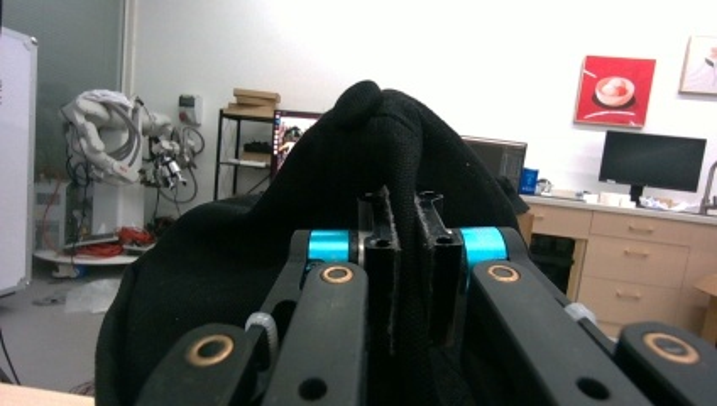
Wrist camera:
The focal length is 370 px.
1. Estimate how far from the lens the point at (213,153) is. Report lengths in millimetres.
3126mm
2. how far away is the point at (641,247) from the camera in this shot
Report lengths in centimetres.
225.3cm
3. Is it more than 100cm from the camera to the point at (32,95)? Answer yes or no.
yes
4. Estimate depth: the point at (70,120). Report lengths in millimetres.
2298mm
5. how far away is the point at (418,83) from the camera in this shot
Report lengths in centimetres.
285.2cm
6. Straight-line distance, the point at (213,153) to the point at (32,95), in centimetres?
139.6cm
